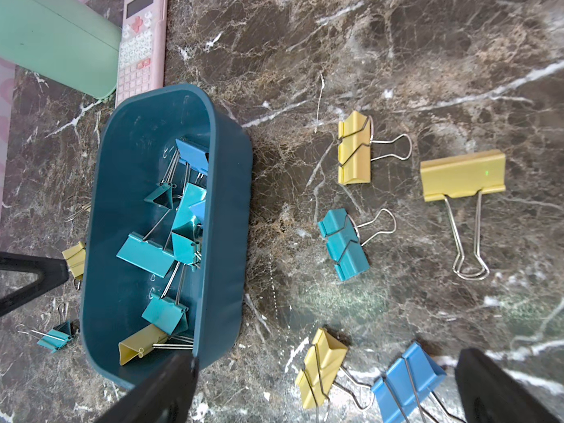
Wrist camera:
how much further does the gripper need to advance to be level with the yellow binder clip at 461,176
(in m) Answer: Estimated 0.114 m.
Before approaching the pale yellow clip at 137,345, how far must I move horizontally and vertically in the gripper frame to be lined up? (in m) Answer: Aligning the claw with the pale yellow clip at 137,345 in the gripper's frame takes 0.174 m to the left and 0.130 m down.
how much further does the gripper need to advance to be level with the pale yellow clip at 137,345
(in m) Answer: Estimated 0.112 m.
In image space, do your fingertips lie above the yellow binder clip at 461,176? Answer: No.
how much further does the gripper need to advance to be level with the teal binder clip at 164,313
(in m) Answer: Estimated 0.149 m.
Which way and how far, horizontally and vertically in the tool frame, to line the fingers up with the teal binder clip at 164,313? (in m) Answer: You'd move 0.168 m to the left and 0.130 m down.
